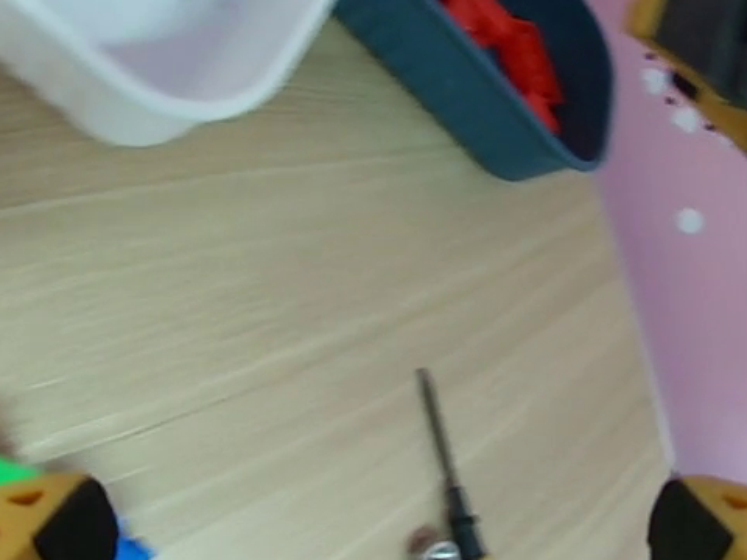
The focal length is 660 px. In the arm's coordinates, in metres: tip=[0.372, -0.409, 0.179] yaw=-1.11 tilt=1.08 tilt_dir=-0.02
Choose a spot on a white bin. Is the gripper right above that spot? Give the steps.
White bin: at (30, 49)
Going straight down, the gripper lands at: (82, 472)
Gap right in the image ≈ -0.053 m
Gap up in the image ≈ 0.138 m
Image right, in the arm's axes = (cos(yaw), sin(yaw)) = (cos(-1.11), sin(-1.11)) = (0.445, -0.896)
Image up, in the arm's axes = (-sin(yaw), cos(yaw)) = (0.896, 0.445)
Move = gap right × image right + gap up × image up = -0.053 × (0.445, -0.896) + 0.138 × (0.896, 0.445) = (0.100, 0.109) m
Goal = tip + move = (0.372, -0.409) + (0.100, 0.109) = (0.472, -0.300) m
Distance to move = √(0.100² + 0.109²) = 0.148 m
Lined up (within 0.02 m)? 0.148 ≥ 0.02, so no
